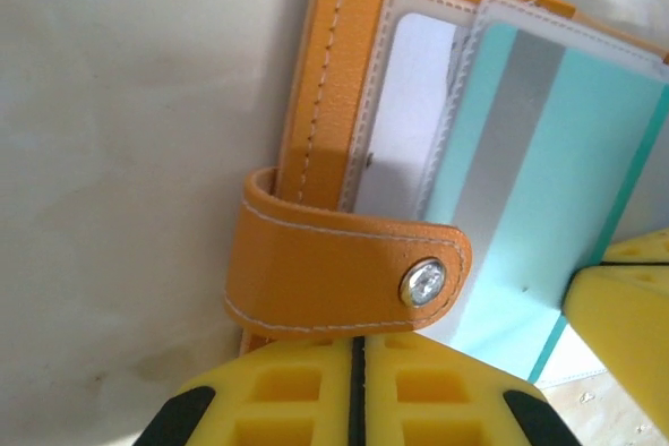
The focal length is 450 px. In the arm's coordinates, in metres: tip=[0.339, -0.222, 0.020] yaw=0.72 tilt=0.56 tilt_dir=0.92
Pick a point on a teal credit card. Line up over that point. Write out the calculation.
Teal credit card: pixel (557, 125)
Where the gripper would land: (341, 322)
Error right in the picture ≈ 0.043 m
Error up in the picture ≈ 0.043 m
Picture right, in the arm's axes = (cos(yaw), sin(yaw)) = (cos(0.72), sin(0.72)) = (0.752, 0.659)
Picture up, in the arm's axes = (-sin(yaw), cos(yaw)) = (-0.659, 0.752)
Move = error right × picture right + error up × picture up = 0.043 × (0.752, 0.659) + 0.043 × (-0.659, 0.752) = (0.004, 0.061) m
Target = tip + move = (0.339, -0.222) + (0.004, 0.061) = (0.343, -0.161) m
Length of the move = √(0.004² + 0.061²) = 0.061 m
Lined up to begin with (within 0.02 m)? 0.061 ≥ 0.02, so no
